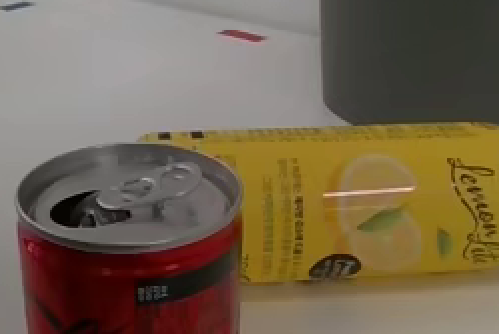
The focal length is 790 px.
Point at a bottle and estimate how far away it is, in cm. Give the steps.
Pixel: (302, 205)
Edge pixels: (380, 127), (384, 275)
Span in pixels = sqrt((384 - 380)^2 + (275 - 127)^2) = 148 px
Actual span ≈ 6.0 cm
Depth = focal length * actual span / span in pixels = 790 * 6.0 / 148 = 32.0 cm
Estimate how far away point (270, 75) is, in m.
0.595
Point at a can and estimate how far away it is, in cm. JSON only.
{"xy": [128, 285], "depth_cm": 16.1}
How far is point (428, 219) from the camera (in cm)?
30.7
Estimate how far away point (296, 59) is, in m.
0.633
